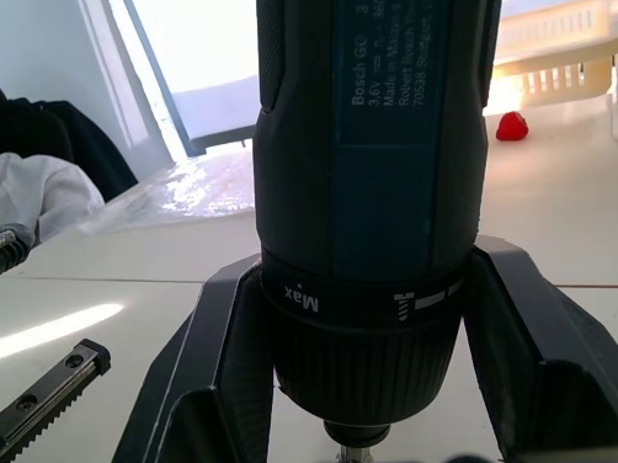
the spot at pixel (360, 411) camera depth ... 8.4 centimeters
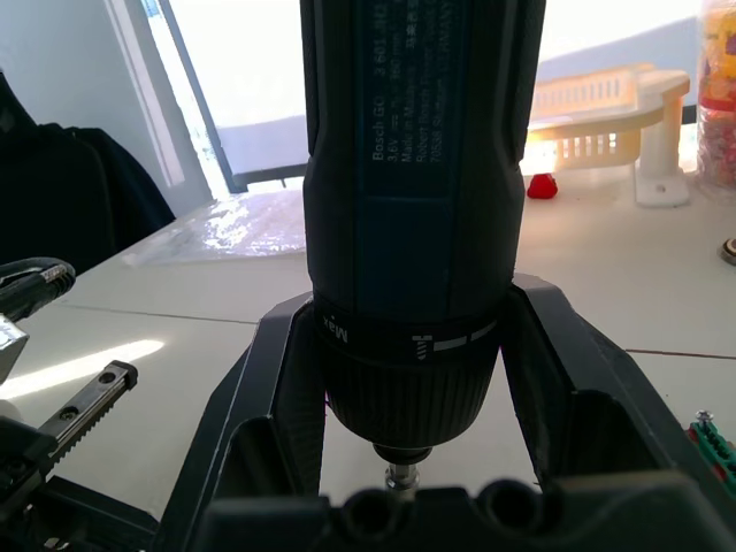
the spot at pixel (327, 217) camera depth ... 7.1 centimeters
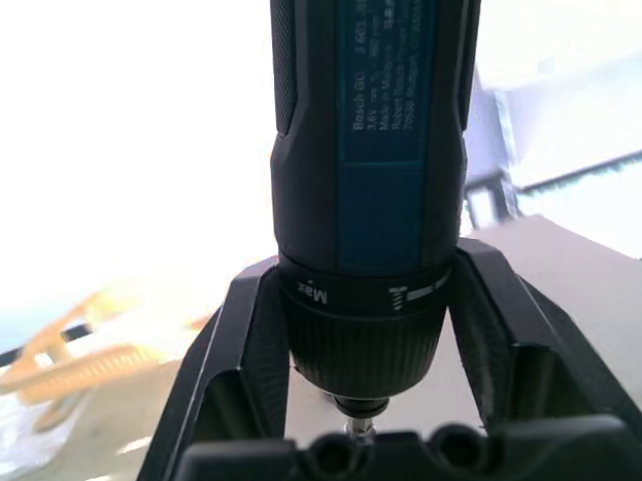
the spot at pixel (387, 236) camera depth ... 6.8 centimeters
